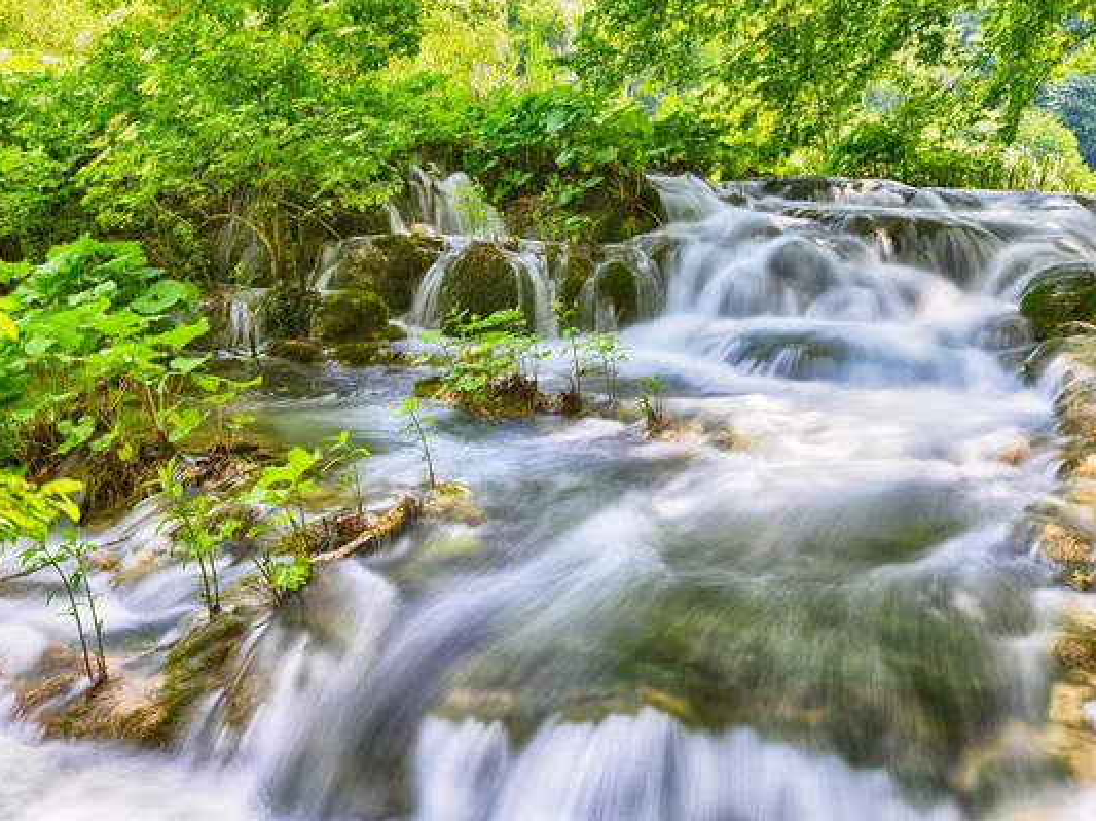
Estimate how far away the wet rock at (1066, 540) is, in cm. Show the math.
Edge pixels: (1037, 537), (1093, 553)
Physical size ≈ 20.3 cm
Apparent size = √((1093 - 1037)² + (553 - 537)²) = 58 px
Focal length ≈ 780 px
Depth = focal length × physical size / apparent size = 780 × 20.3 / 58 = 273.0 cm
